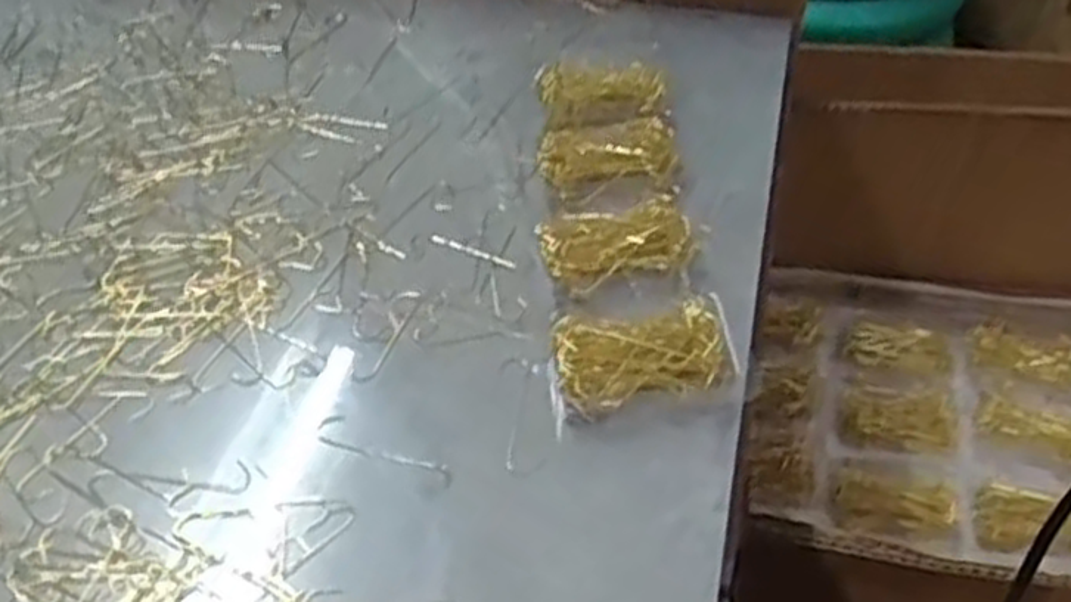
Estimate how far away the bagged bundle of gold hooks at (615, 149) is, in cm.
57.0
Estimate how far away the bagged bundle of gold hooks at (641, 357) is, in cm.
46.2
